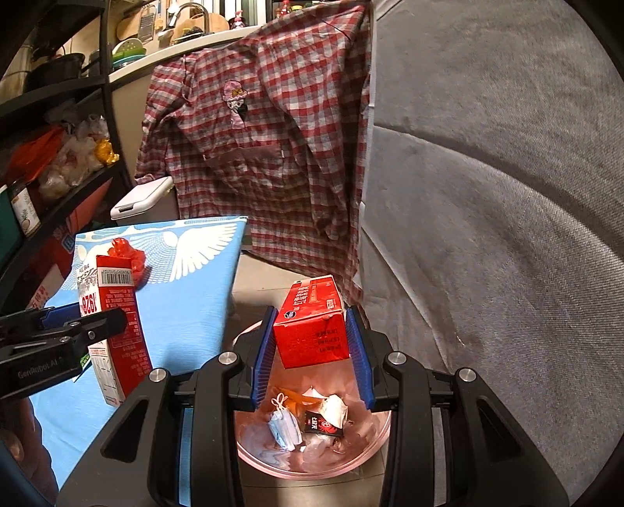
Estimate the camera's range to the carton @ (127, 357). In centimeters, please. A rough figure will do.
12 centimeters

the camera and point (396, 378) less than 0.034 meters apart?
nope

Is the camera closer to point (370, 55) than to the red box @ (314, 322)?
nope

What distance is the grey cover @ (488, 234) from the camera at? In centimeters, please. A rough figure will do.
14 centimeters

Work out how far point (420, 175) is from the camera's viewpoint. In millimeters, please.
238 millimeters

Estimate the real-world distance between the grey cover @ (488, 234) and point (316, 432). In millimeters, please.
450 millimeters

